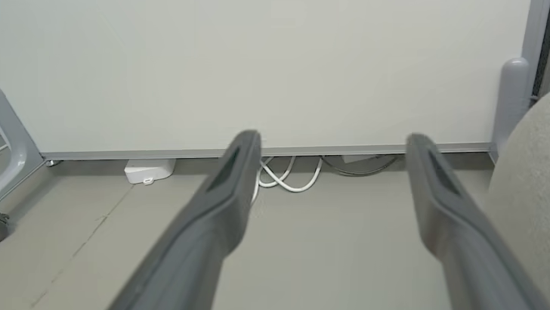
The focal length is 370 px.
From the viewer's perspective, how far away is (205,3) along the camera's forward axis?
0.58 metres

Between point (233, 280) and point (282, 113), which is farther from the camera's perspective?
point (282, 113)

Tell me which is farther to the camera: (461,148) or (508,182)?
(461,148)

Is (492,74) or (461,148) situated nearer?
(492,74)

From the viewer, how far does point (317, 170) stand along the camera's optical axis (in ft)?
2.47

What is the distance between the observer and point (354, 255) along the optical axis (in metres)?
0.59

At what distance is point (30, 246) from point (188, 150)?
1.077 feet

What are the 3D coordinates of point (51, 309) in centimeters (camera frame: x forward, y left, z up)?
(63.6, 33.9, -23.6)

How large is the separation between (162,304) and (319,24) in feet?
1.79

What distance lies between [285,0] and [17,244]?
26.40 inches

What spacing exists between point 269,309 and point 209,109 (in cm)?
35.7

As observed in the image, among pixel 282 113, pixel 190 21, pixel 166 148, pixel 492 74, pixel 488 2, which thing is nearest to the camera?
pixel 488 2

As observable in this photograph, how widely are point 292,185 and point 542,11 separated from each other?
52.5cm

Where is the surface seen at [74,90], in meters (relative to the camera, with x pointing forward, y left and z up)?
(0.746, 0.372, 0.123)

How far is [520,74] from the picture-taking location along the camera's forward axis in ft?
1.71

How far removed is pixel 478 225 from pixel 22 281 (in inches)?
31.53

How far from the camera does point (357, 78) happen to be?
597 millimetres

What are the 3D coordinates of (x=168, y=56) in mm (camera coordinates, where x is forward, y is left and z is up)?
(653, 180, 168)

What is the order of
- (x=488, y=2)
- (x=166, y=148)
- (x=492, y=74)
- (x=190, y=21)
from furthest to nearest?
1. (x=166, y=148)
2. (x=190, y=21)
3. (x=492, y=74)
4. (x=488, y=2)

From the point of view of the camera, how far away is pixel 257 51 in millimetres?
609

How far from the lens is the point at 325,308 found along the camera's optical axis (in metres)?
0.53

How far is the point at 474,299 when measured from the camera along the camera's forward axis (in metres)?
0.06

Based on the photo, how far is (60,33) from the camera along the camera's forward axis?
672mm
